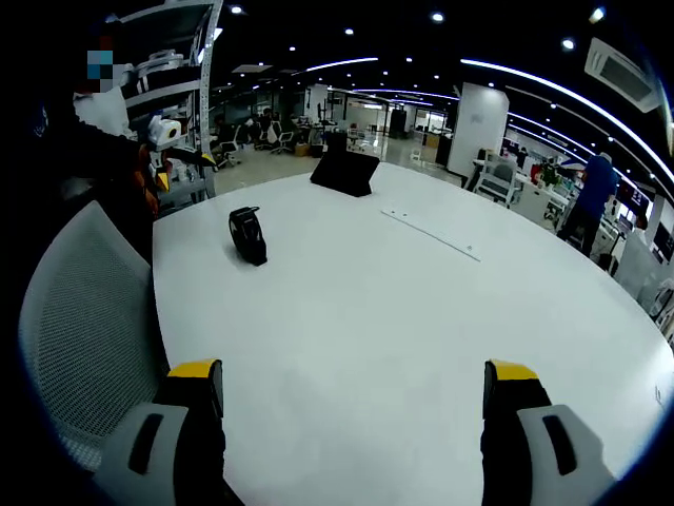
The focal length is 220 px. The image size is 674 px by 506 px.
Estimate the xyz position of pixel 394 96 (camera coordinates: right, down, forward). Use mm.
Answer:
(1401, -4667, 5083)

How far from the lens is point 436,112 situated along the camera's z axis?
4756 millimetres

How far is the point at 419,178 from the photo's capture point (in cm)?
97.4

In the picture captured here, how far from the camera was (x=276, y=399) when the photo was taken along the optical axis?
0.202 metres

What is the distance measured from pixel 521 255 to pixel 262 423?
2.284 ft

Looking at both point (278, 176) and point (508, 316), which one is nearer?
point (508, 316)

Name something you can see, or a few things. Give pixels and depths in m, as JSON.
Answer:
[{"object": "tape measure", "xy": [249, 232], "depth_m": 0.358}]

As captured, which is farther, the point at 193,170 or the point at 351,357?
the point at 193,170

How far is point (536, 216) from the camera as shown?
2.154 meters

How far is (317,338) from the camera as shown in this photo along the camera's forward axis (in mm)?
275

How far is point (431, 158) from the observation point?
512.8cm

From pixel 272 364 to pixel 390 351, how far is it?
0.485 ft

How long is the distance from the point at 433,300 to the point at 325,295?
6.89 inches

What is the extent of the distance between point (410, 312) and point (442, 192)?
0.706 metres

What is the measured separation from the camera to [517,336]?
279mm

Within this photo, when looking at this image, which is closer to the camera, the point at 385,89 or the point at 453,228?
the point at 453,228

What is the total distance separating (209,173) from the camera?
0.948 meters

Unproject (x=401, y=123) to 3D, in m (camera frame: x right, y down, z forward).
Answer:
(1.537, -3.698, 5.191)
